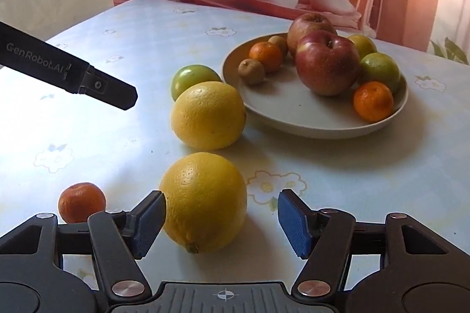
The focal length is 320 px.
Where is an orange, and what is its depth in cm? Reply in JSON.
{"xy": [373, 98], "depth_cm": 25.8}
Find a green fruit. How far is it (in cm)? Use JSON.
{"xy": [183, 77], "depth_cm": 28.9}
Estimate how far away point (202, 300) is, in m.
0.055
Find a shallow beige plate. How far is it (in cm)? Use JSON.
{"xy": [282, 102], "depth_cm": 30.8}
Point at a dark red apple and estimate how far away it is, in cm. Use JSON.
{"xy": [326, 58], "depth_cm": 27.0}
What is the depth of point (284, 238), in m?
0.197
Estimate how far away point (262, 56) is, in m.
0.337
